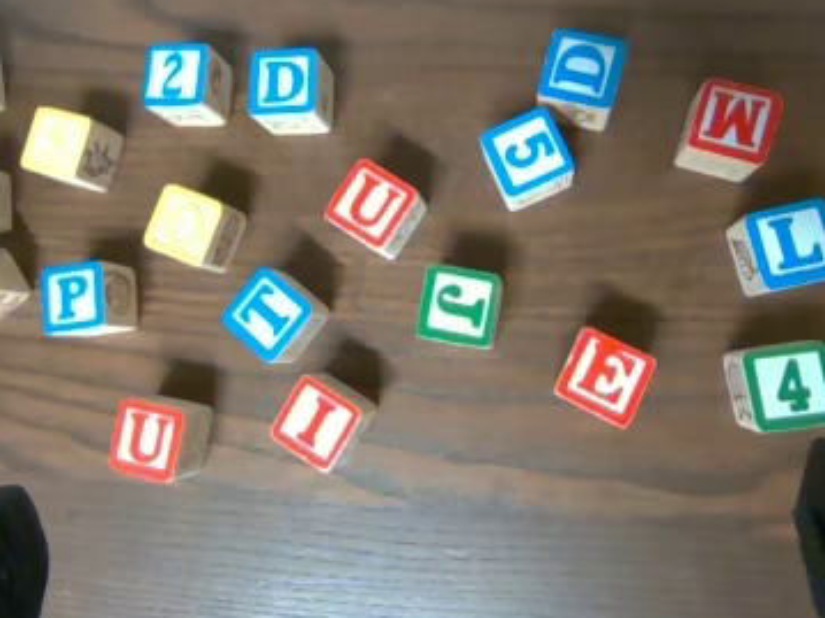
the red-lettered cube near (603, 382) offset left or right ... 3 in to the right
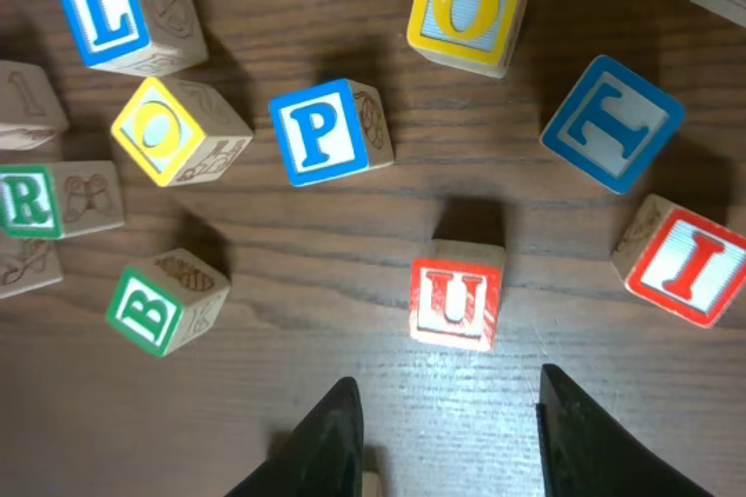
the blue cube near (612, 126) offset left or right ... 2 in to the right
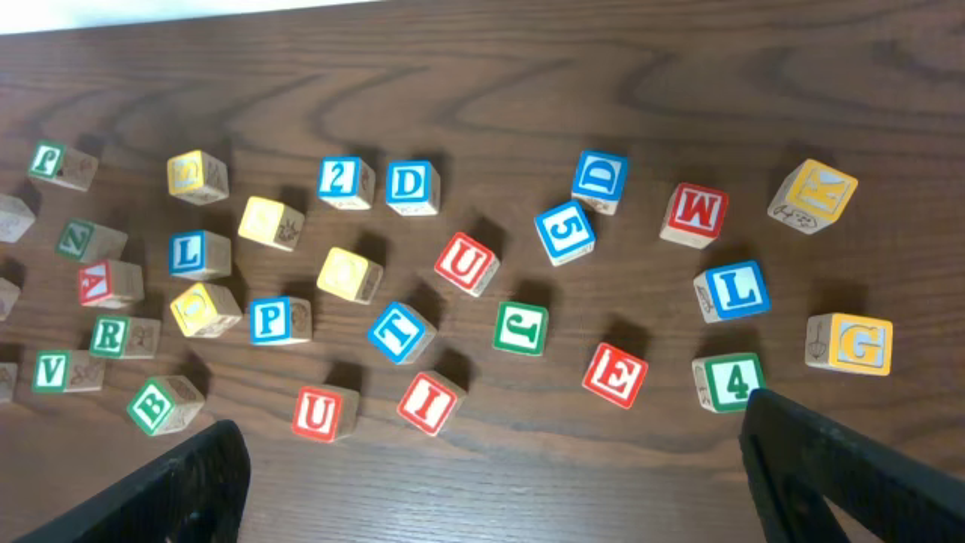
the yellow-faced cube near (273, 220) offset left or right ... 6 in to the left
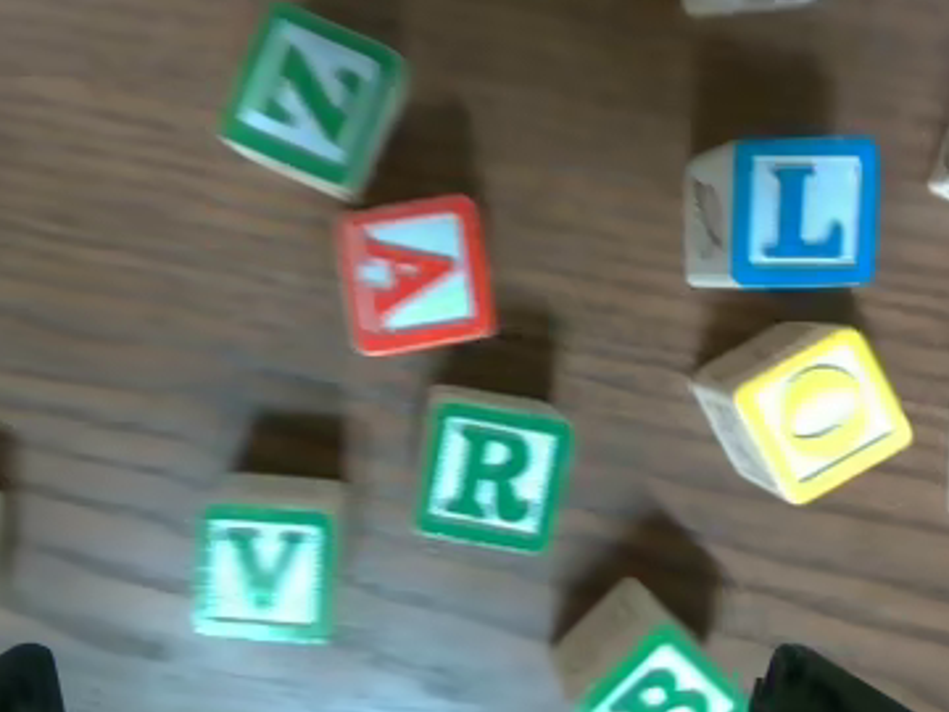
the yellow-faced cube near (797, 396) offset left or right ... 3 in to the right
